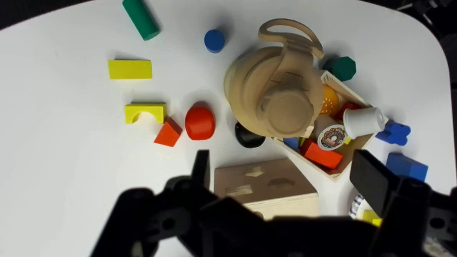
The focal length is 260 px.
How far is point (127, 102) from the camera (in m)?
0.444
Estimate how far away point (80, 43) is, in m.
0.418
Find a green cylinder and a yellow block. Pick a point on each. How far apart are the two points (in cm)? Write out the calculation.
Green cylinder: pixel (145, 23), depth ~ 39.5 cm
Yellow block: pixel (126, 69), depth ~ 41.6 cm
Offset across the image ~ 7.3 cm
Depth offset = 41.6 - 39.5 = 2.1 cm
Total distance = sqrt(offset across the image**2 + depth offset**2) = sqrt(7.3**2 + 2.1**2) = 7.6 cm
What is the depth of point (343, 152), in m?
0.444
